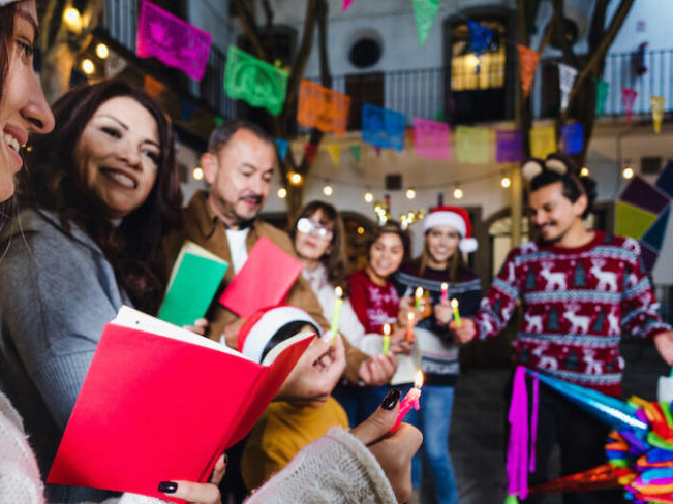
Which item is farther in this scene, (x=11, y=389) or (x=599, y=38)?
(x=599, y=38)

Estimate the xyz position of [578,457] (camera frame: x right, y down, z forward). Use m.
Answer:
(1.17, 1.00, 2.08)

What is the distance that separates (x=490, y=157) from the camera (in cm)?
855

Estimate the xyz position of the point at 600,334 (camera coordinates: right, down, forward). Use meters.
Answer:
(1.30, 0.41, 2.14)

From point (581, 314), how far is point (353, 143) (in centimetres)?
678

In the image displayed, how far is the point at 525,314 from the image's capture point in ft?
7.73

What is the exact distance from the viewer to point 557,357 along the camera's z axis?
7.14 ft

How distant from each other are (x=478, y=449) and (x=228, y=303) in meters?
3.08

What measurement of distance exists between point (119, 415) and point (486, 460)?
137 inches

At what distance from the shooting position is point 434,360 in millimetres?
2704

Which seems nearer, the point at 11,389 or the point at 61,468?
the point at 61,468

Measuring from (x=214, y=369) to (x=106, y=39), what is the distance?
223 inches

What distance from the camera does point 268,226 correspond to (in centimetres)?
184

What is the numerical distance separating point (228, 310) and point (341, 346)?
19.4 inches

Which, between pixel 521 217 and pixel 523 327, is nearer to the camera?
pixel 523 327

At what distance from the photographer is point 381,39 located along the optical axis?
30.6 ft

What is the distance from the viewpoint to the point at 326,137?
836 cm

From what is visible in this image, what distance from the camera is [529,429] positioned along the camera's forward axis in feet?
7.06

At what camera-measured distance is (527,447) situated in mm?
2158

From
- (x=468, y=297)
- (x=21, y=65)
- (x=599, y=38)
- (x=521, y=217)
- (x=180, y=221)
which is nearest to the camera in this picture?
(x=21, y=65)

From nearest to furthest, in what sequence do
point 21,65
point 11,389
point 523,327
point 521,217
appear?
point 21,65 → point 11,389 → point 523,327 → point 521,217

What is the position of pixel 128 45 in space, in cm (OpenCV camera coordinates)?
(-348, -344, 660)

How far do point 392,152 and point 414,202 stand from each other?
1173 mm
